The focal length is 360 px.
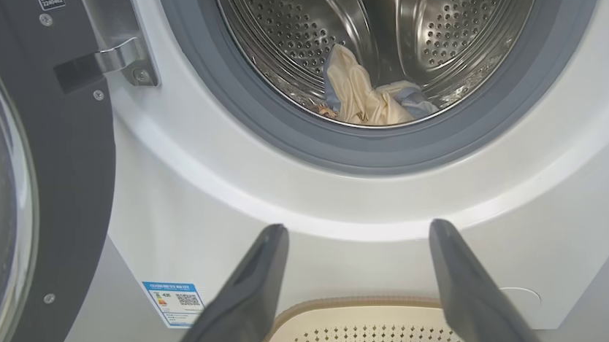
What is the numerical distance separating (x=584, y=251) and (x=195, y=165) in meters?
0.428

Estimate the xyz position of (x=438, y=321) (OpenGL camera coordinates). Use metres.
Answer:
(0.161, -0.183, -0.413)

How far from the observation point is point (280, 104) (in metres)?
0.342

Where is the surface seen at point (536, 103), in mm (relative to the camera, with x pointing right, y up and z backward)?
(203, 59, -284)

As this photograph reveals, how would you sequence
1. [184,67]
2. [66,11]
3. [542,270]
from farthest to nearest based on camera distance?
[542,270] → [184,67] → [66,11]

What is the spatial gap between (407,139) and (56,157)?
26.7 centimetres

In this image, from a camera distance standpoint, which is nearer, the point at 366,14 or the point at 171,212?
the point at 171,212

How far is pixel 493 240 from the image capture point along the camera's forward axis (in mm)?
362

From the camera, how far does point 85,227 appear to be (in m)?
0.278

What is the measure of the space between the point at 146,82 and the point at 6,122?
0.349ft

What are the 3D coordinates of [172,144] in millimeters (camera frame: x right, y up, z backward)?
(-116, 24, -345)

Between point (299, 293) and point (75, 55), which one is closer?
point (75, 55)

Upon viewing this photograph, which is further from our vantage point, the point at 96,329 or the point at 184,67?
the point at 96,329

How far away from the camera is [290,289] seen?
0.447m

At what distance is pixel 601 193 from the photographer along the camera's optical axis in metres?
0.307

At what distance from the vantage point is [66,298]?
0.275 meters

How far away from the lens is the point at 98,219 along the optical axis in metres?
0.287

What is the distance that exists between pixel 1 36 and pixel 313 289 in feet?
1.190

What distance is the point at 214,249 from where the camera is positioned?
414 millimetres

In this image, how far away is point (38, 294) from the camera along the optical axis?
252mm

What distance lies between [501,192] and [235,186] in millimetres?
267

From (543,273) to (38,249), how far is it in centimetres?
47.6

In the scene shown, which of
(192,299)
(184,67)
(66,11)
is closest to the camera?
(66,11)
